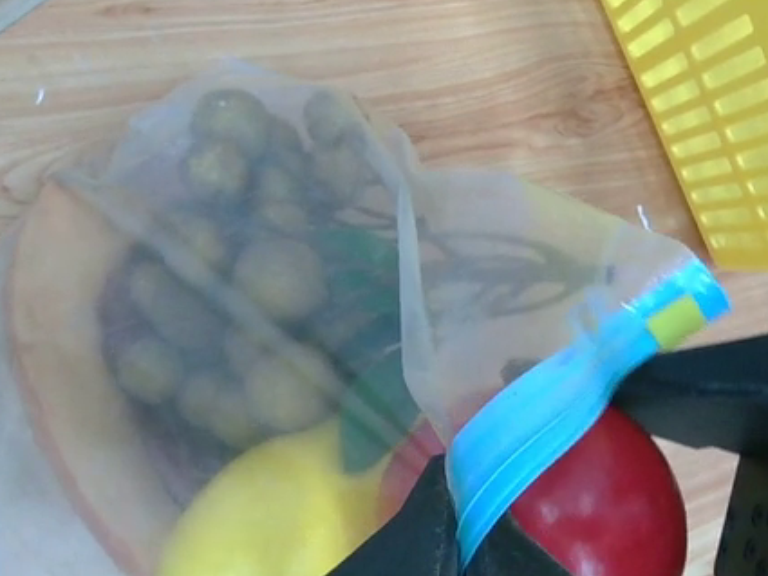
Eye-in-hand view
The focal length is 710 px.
[request] With only the camera's flash as light, would the small tan round fruit at column 226, row 116 receive more flash light than the red fruit at column 604, row 510? Format: JSON
[reply] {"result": "no"}
[request] Would turning the camera right reduce the error in centring the red fruit at column 604, row 510? Format: JSON
[reply] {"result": "yes"}
[request] To keep the small tan round fruit at column 226, row 116 in view, which half of the photo should you cover, the right or left? Format: JSON
[reply] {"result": "right"}
[request] Which direction, right or left from the camera's perspective, does the small tan round fruit at column 226, row 116 travel if someone pushes it directly away from the red fruit at column 604, row 510? Format: JSON
[reply] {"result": "left"}
[request] Is `depth(the red fruit at column 604, row 510) - depth(the small tan round fruit at column 226, row 116)` negative or positive? Format: JSON
[reply] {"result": "negative"}
